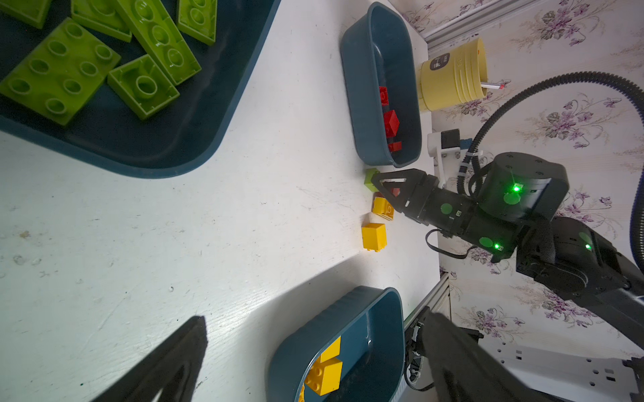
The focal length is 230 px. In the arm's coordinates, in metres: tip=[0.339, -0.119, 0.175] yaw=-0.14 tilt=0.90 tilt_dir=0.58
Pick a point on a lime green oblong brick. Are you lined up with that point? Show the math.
Lime green oblong brick: pixel (54, 81)
Going straight down, the gripper lands at: (193, 266)
Error right in the picture ≈ -0.092 m
Error up in the picture ≈ 0.127 m
Picture right, in the arm's axes = (cos(yaw), sin(yaw)) = (cos(-0.14), sin(-0.14)) = (0.990, -0.140)
Picture up, in the arm's axes = (-sin(yaw), cos(yaw)) = (0.140, 0.990)
Move = error right × picture right + error up × picture up = -0.092 × (0.990, -0.140) + 0.127 × (0.140, 0.990) = (-0.073, 0.139) m
Goal = tip + move = (0.339, -0.119) + (-0.073, 0.139) = (0.266, 0.020) m
Distance to move = √((-0.073)² + 0.139²) = 0.157 m
Lined up (within 0.02 m)? 0.157 ≥ 0.02, so no
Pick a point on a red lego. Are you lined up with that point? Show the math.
Red lego: pixel (392, 123)
Going straight down, the gripper lands at: (193, 266)
Error right in the picture ≈ 0.335 m
Error up in the picture ≈ 0.211 m
Picture right, in the arm's axes = (cos(yaw), sin(yaw)) = (cos(-0.14), sin(-0.14)) = (0.990, -0.140)
Picture up, in the arm's axes = (-sin(yaw), cos(yaw)) = (0.140, 0.990)
Move = error right × picture right + error up × picture up = 0.335 × (0.990, -0.140) + 0.211 × (0.140, 0.990) = (0.361, 0.162) m
Goal = tip + move = (0.339, -0.119) + (0.361, 0.162) = (0.700, 0.043) m
Distance to move = √(0.361² + 0.162²) = 0.396 m
Lined up (within 0.02 m)? 0.396 ≥ 0.02, so no
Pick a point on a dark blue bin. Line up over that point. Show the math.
Dark blue bin: pixel (370, 377)
Going straight down, the gripper lands at: (193, 266)
Error right in the picture ≈ 0.279 m
Error up in the picture ≈ -0.214 m
Picture right, in the arm's axes = (cos(yaw), sin(yaw)) = (cos(-0.14), sin(-0.14)) = (0.990, -0.140)
Picture up, in the arm's axes = (-sin(yaw), cos(yaw)) = (0.140, 0.990)
Move = error right × picture right + error up × picture up = 0.279 × (0.990, -0.140) + (-0.214) × (0.140, 0.990) = (0.246, -0.251) m
Goal = tip + move = (0.339, -0.119) + (0.246, -0.251) = (0.585, -0.370) m
Distance to move = √(0.246² + (-0.251)²) = 0.351 m
Lined up before moving (within 0.02 m)? 0.351 ≥ 0.02, so no
